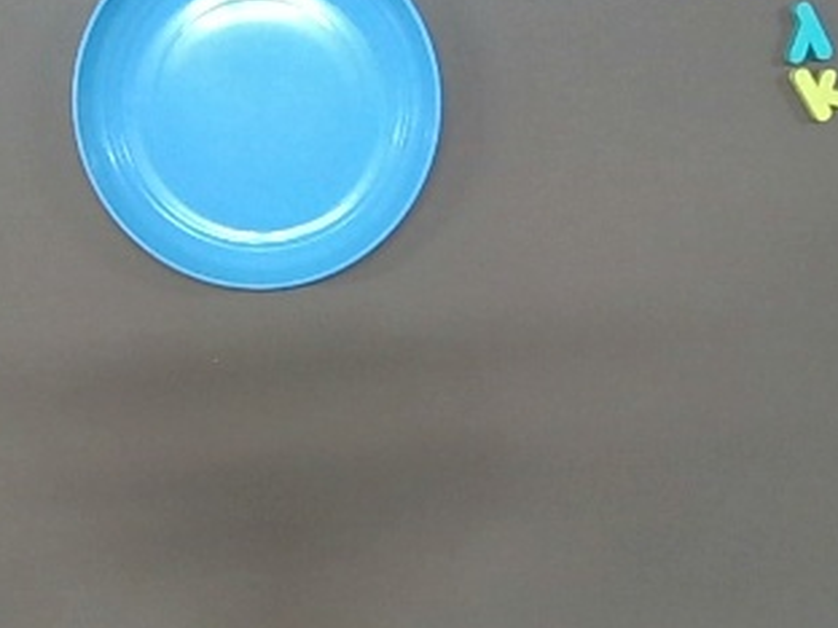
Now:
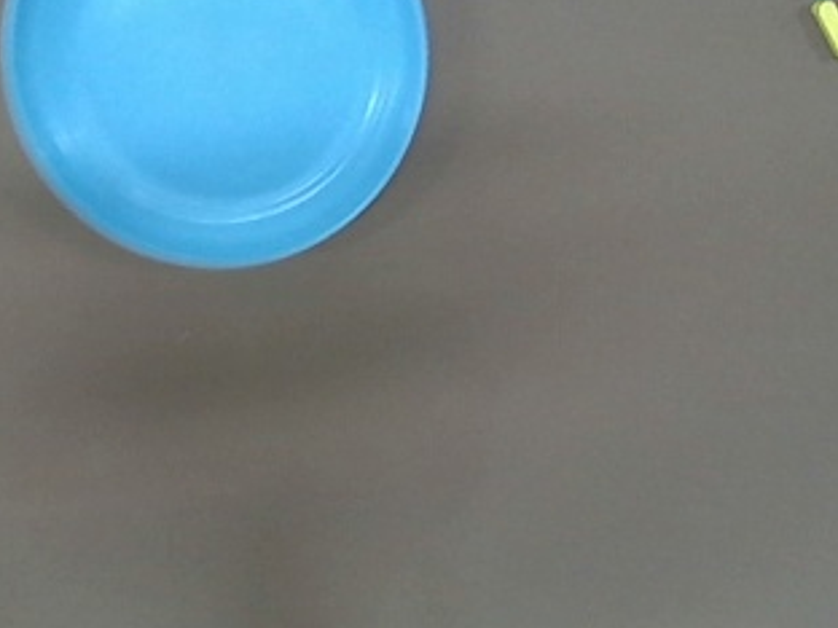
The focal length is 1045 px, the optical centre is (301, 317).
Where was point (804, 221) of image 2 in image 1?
[790, 270]
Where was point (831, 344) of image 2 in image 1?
[822, 389]
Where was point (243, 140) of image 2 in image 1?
[277, 177]
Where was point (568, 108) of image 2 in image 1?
[569, 158]
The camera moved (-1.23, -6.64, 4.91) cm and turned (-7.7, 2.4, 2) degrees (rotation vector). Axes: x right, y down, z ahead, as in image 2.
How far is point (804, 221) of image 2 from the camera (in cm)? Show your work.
Same point in image 1: (790, 270)
Lens distortion: small
With the camera's turn undone = (790, 270) rotated by (7.7, -2.4, -2) degrees = (741, 113)
Parallax in y = 113 − 221 = -108 px
Pixels from centre = 113 − 317 = -204 px
Depth = (focal length × move down − pixels from centre × move ahead) / parallax = (1045 × (-6.64) − (-204) × 4.91) / (-108) = (-6938.8 − (-1001.64)) / (-108) = -5937.16 / (-108) = 55.0 cm
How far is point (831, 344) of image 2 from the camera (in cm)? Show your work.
Same point in image 1: (822, 389)
Lens distortion: small
With the camera's turn undone = (822, 389) rotated by (7.7, -2.4, -2) degrees = (769, 231)
Parallax in y = 231 − 344 = -113 px
Pixels from centre = 231 − 317 = -86 px
Depth = (focal length × move down − pixels from centre × move ahead) / parallax = (1045 × (-6.64) − (-86) × 4.91) / (-113) = (-6938.8 − (-422.26)) / (-113) = -6516.54 / (-113) = 57.7 cm
